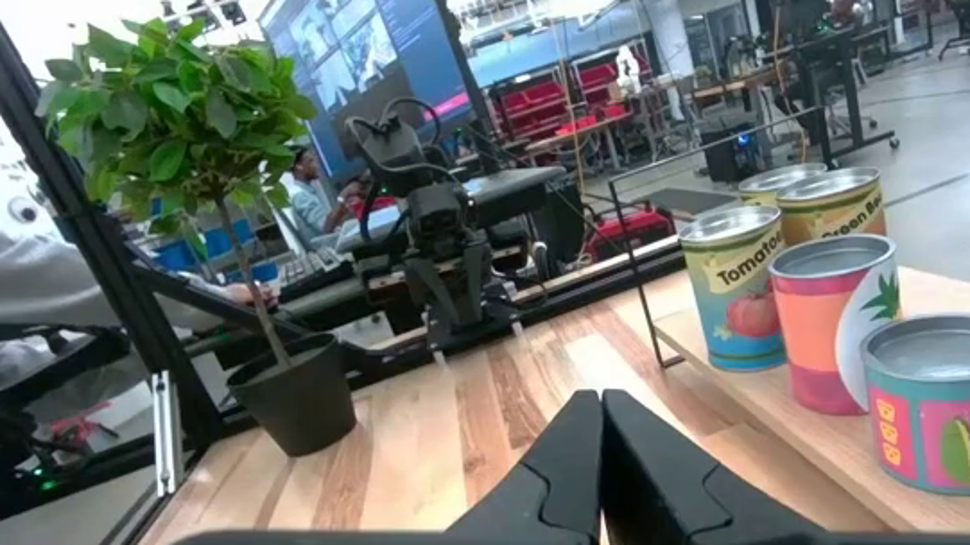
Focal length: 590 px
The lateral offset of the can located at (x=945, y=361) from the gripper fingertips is 166 millimeters right.
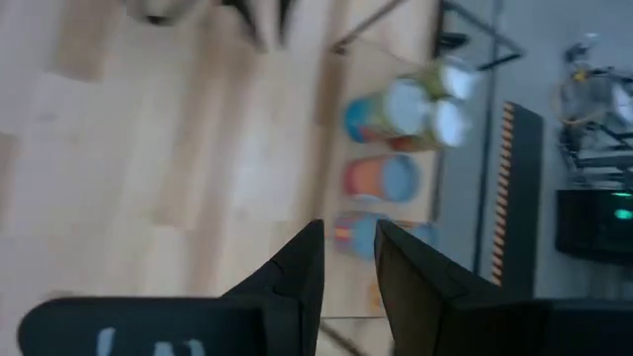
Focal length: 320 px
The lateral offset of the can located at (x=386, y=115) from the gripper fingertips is 66 millimeters right.
